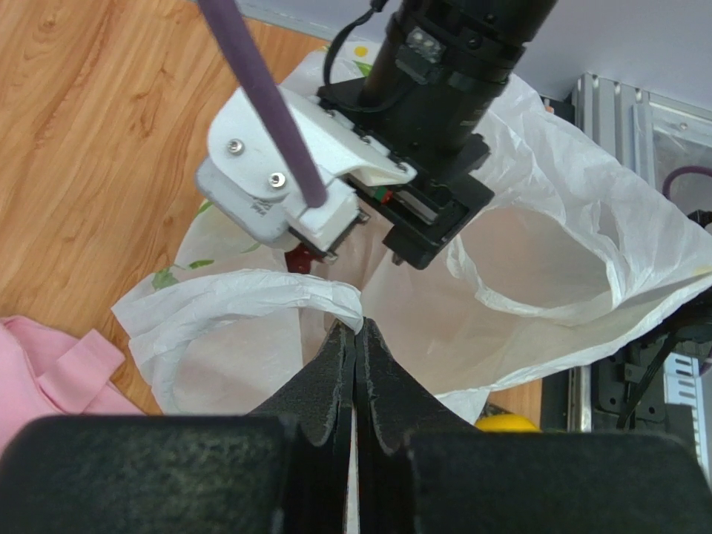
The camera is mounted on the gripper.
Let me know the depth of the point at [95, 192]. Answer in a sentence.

The distance from the camera to the point at [95, 192] is 434 mm.

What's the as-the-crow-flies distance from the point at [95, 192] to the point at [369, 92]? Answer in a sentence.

The point at [95, 192] and the point at [369, 92] sit about 325 mm from each other.

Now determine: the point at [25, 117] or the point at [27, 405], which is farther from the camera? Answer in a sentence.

Comparing the point at [25, 117] with the point at [27, 405], the object at greater depth is the point at [25, 117].

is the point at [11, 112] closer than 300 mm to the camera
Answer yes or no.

no

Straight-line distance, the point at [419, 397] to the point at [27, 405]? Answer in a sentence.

The vector from the point at [419, 397] to the point at [27, 405] has a length of 368 mm.

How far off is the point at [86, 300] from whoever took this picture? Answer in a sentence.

In camera coordinates, the point at [86, 300] has a depth of 400 mm.

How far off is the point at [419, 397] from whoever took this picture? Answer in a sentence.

The depth of the point at [419, 397] is 86 mm.

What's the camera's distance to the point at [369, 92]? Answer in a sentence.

In camera coordinates, the point at [369, 92] has a depth of 217 mm.

